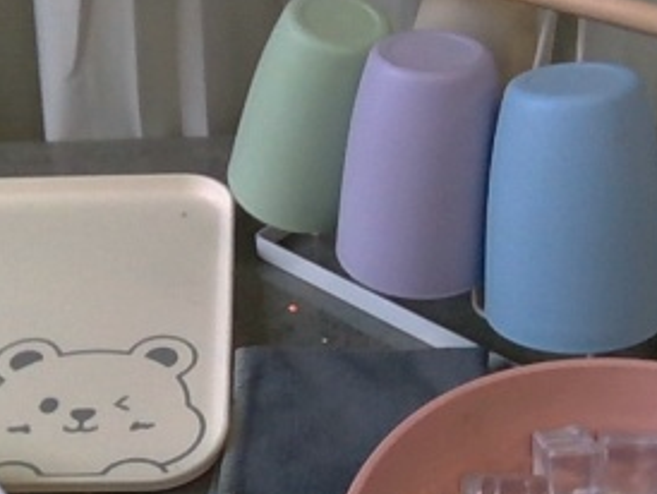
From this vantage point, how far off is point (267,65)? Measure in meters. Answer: 0.458 m
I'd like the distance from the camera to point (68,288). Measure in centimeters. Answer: 52.6 cm
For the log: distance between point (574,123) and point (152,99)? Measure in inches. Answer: 15.0 in
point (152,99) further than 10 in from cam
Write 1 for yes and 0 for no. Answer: 1
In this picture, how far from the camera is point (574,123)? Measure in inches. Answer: 14.4 in
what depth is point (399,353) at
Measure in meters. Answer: 0.464 m
